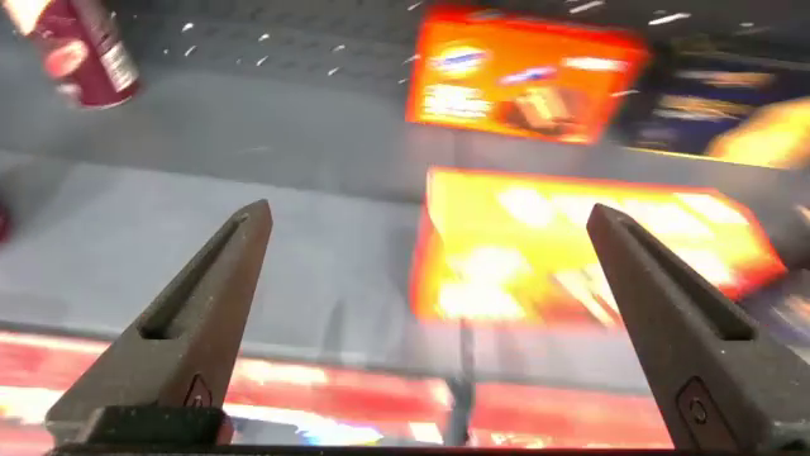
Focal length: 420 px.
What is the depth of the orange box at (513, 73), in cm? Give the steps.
Actual size ~ 19.8 cm
Endpoints: (416, 60), (627, 89)
Apparent size = sqrt((627 - 416)**2 + (89 - 60)**2) = 213 px
Distance from the camera = focal length * actual size / apparent size = 420 * 19.8 / 213 = 39.0 cm
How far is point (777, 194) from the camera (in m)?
0.416
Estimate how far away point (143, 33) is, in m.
0.417
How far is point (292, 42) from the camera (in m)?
0.409
